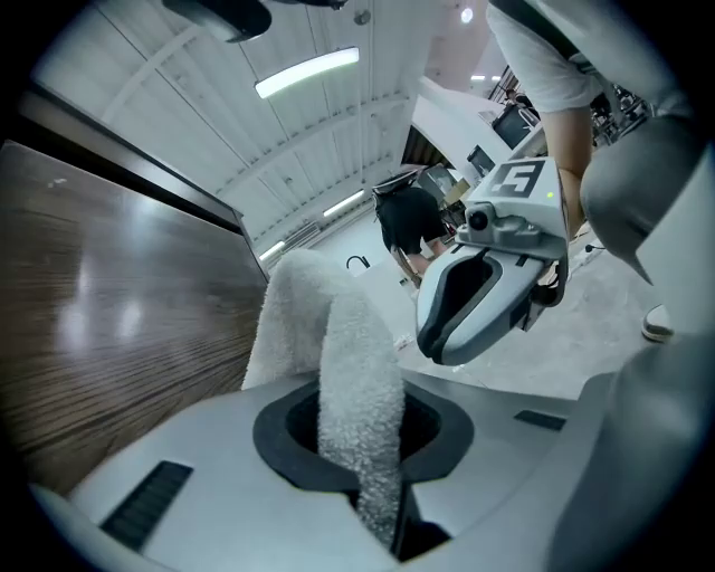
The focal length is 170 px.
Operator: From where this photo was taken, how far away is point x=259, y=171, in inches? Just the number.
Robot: 81.8
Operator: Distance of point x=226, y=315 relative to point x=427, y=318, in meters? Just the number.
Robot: 0.208
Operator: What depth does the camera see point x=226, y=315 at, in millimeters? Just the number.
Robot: 164
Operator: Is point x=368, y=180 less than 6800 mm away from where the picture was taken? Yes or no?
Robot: Yes
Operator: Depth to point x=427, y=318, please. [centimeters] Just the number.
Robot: 11.5
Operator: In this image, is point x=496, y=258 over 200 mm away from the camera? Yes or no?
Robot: No
